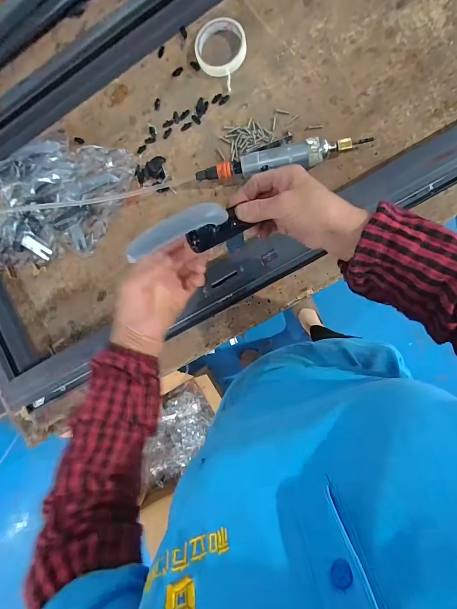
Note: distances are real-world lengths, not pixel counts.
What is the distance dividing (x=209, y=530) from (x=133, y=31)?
0.761 m

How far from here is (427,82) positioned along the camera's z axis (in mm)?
495

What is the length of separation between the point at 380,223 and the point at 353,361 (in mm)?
190

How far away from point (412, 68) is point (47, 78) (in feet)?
2.121

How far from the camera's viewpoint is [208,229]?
351 millimetres

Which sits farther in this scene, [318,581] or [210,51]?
[210,51]

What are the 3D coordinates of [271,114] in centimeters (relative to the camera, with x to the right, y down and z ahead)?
(7.6, -33.6, 54.3)

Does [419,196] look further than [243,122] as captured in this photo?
No

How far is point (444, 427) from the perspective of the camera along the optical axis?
0.199 m

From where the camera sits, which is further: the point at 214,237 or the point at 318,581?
the point at 214,237

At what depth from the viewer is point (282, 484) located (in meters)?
0.223

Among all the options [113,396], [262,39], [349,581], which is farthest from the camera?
[262,39]

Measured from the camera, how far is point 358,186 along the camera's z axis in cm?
46.9

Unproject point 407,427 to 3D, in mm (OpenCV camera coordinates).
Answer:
(123, 85, 212)

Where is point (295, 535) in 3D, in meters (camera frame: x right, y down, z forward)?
(0.042, 0.144, 0.191)

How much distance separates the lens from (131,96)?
59.5 centimetres

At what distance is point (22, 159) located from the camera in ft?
1.960

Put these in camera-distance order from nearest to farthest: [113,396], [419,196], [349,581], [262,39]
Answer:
[349,581], [113,396], [419,196], [262,39]

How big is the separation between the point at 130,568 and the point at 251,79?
0.694 meters

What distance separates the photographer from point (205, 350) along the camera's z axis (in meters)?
0.576

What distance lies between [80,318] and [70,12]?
1.973ft

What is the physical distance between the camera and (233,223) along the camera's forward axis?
0.348 metres

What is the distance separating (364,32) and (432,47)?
0.112 m
